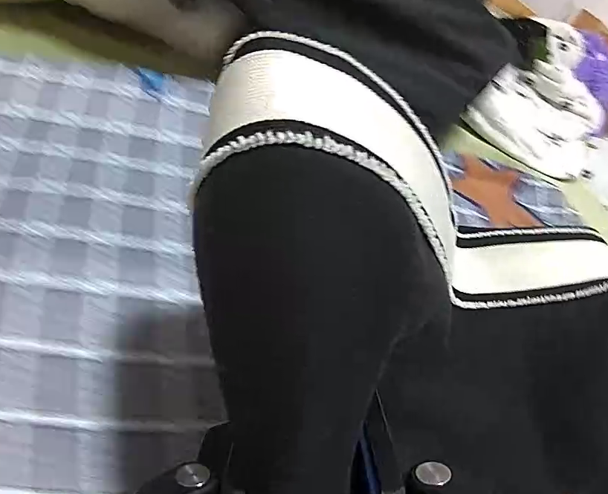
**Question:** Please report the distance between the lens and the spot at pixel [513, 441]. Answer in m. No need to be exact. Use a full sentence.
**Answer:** Looking through the camera, the spot at pixel [513, 441] is about 0.17 meters away.

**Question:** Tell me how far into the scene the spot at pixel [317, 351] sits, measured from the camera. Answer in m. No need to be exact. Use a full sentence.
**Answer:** Looking through the camera, the spot at pixel [317, 351] is about 0.10 meters away.

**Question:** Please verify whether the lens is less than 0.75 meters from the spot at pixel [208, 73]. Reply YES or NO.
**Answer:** YES

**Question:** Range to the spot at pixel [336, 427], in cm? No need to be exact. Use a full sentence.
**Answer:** The spot at pixel [336, 427] lies at roughly 9 centimeters from the camera.

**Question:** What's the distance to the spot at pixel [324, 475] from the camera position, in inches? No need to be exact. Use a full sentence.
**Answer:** The spot at pixel [324, 475] appears at a camera distance of 3 inches.

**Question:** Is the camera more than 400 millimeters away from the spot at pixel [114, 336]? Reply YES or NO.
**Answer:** NO

